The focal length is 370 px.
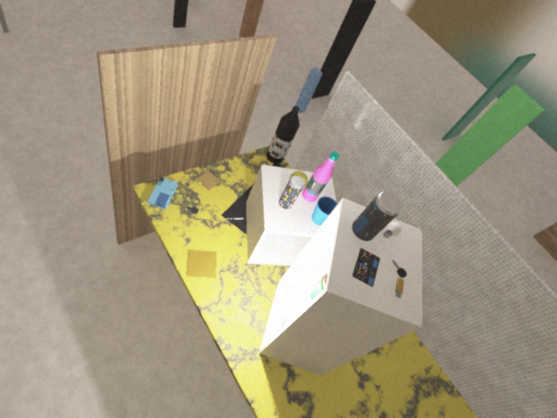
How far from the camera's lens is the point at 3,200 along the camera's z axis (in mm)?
2160

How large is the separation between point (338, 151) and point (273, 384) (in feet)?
3.793

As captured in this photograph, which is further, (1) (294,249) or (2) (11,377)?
(2) (11,377)

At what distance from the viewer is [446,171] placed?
228.8cm

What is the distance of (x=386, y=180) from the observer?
1693 mm

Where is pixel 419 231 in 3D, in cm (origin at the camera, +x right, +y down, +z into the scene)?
(37.8, 5.9, 97.6)

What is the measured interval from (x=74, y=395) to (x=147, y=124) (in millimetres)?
1336

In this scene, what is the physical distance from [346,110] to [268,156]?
1.428 ft

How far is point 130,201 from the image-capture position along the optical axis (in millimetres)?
1935

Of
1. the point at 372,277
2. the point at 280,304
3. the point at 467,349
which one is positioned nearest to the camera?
the point at 372,277

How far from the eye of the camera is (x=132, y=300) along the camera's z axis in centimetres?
206.9

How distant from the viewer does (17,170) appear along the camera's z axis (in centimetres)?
229.2

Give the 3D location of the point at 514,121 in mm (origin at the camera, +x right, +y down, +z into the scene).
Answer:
(1223, -453, 1889)

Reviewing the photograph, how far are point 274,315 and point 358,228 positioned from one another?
1.944 ft

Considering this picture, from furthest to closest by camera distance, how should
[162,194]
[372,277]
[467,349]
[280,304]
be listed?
1. [467,349]
2. [162,194]
3. [280,304]
4. [372,277]

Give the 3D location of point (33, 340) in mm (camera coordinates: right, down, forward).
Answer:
(-1225, 655, 1825)

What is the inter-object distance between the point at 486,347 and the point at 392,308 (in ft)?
3.432

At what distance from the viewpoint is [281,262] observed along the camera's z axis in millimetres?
1450

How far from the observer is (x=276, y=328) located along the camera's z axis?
1295 mm

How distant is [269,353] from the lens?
1214 mm

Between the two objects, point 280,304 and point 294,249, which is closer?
point 280,304

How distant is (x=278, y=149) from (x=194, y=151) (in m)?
0.485

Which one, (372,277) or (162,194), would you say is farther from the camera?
(162,194)
